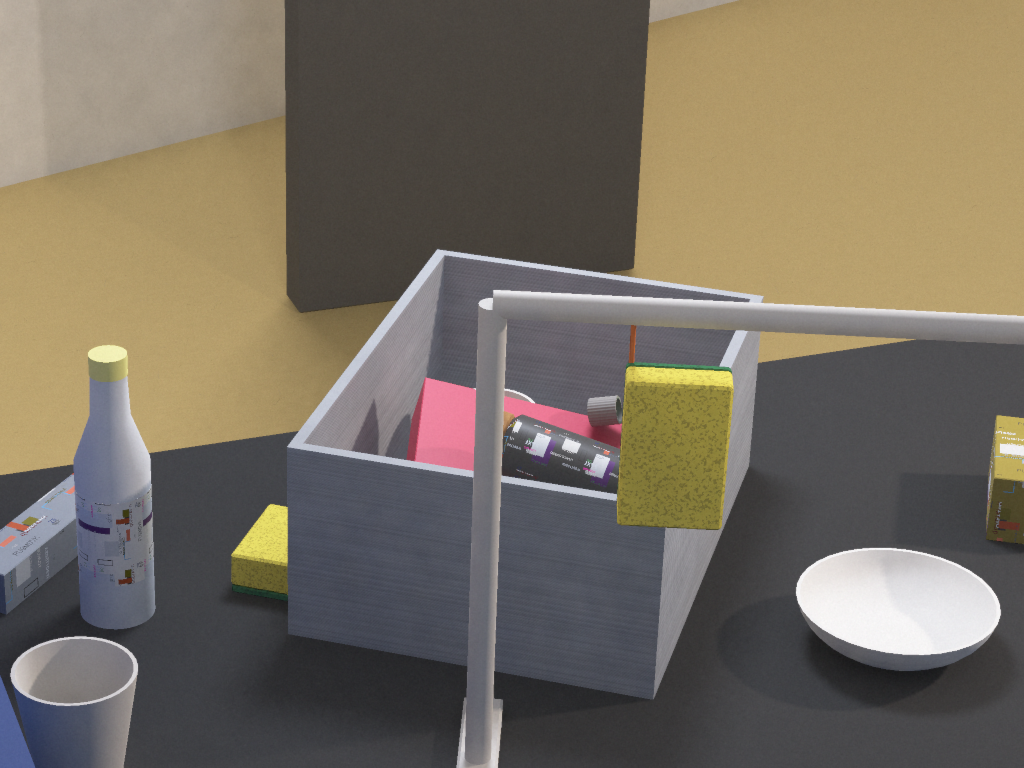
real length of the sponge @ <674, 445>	0.12 m.
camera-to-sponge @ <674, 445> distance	1.74 m.
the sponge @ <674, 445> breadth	0.07 m.
